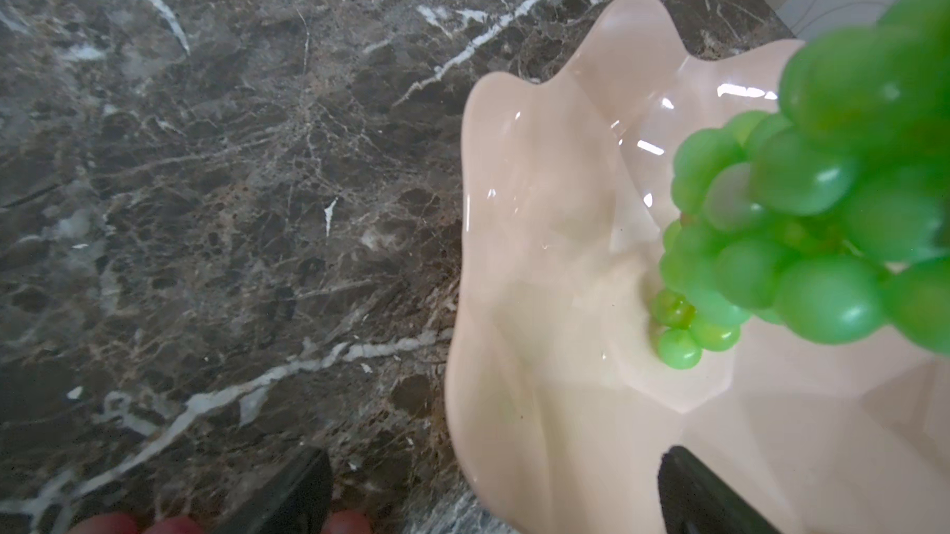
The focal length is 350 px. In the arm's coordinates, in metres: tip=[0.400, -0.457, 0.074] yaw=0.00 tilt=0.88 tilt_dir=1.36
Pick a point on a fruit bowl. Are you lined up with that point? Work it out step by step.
Fruit bowl: at (853, 440)
Where the gripper would land, going straight down: (491, 471)
Gap right in the picture ≈ 0.173 m
Gap up in the picture ≈ 0.002 m
Picture right, in the arm's axes = (cos(yaw), sin(yaw)) = (cos(0.00), sin(0.00)) = (1.000, 0.000)
Picture up, in the arm's axes = (-sin(yaw), cos(yaw)) = (0.000, 1.000)
Move = gap right · picture right + gap up · picture up = 0.173 · (1.000, 0.000) + 0.002 · (0.000, 1.000) = (0.173, 0.002) m
Goal = tip + move = (0.400, -0.457) + (0.173, 0.002) = (0.573, -0.455) m
Length of the move = √(0.173² + 0.002²) = 0.173 m
Lined up (within 0.02 m)? 0.173 ≥ 0.02, so no
